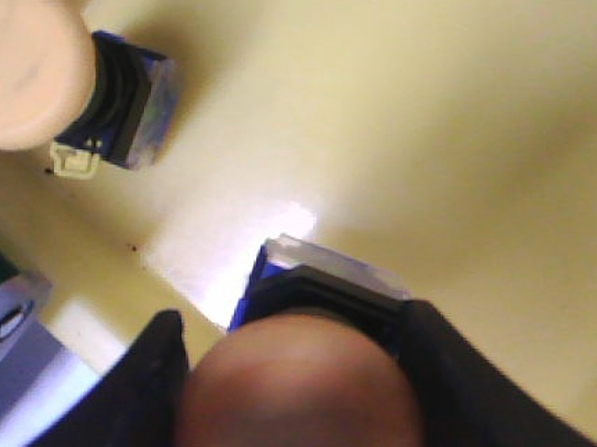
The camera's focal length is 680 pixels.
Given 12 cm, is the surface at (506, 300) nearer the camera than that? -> no
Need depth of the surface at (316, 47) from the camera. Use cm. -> 22 cm.
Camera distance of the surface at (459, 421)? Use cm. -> It's 8 cm away.
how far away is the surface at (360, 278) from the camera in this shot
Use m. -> Somewhere near 0.13 m.
